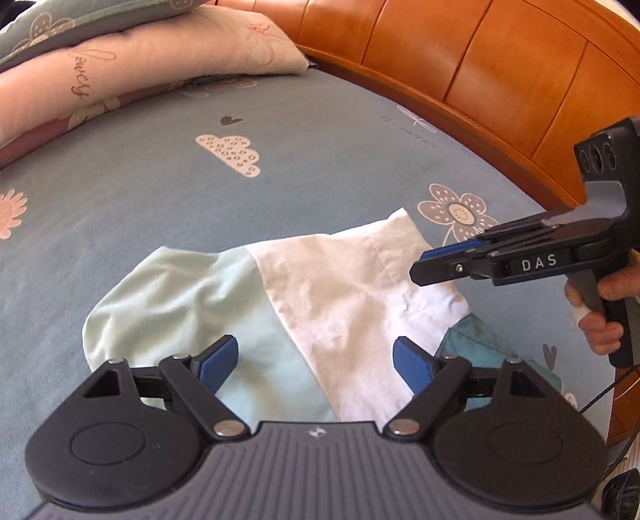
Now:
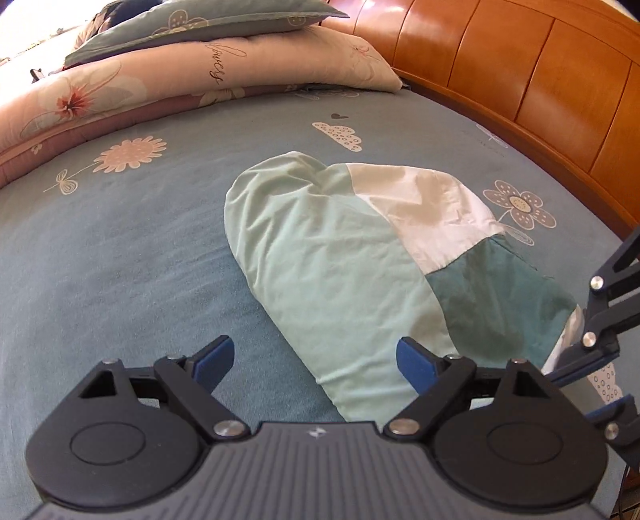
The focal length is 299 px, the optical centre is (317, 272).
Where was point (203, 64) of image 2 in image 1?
[63, 80]
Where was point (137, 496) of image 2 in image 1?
on the gripper
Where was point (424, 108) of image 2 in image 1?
[336, 92]
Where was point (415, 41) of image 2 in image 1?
[326, 13]
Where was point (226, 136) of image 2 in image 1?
[90, 177]
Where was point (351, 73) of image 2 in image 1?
[246, 58]
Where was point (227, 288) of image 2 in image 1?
hidden
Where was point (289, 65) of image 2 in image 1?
[170, 59]
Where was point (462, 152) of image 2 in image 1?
[388, 153]
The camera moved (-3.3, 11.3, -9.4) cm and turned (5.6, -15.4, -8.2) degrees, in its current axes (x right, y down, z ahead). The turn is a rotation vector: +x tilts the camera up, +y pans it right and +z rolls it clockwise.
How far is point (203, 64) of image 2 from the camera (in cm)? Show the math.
Match in image 1: (63, 80)
Lens distortion: too large to triangulate
Estimated depth ≈ 50.0 cm
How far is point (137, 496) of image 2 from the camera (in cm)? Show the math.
Match in image 1: it moves with the camera, so can't triangulate
Estimated depth ≈ 3.3 cm
